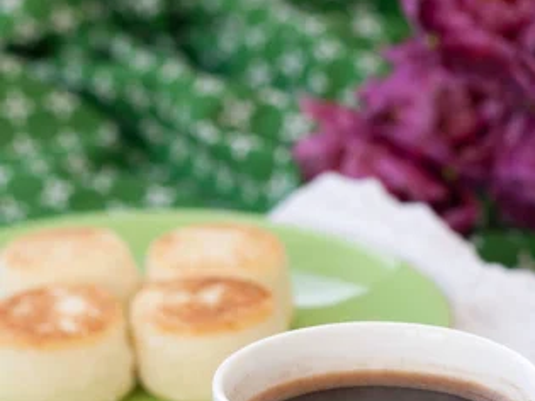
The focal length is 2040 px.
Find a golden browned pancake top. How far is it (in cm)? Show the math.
Pixel: (202, 304)
Edge pixels: (135, 306), (272, 303)
Size in pixels = √((272 - 135)² + (306 - 303)²) = 137 px
True size ≈ 4.8 cm
Depth = focal length · true size / size in pixels = 2040 · 4.8 / 137 = 71.5 cm
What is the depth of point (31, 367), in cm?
67.5
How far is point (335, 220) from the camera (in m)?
0.888
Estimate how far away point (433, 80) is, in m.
0.911
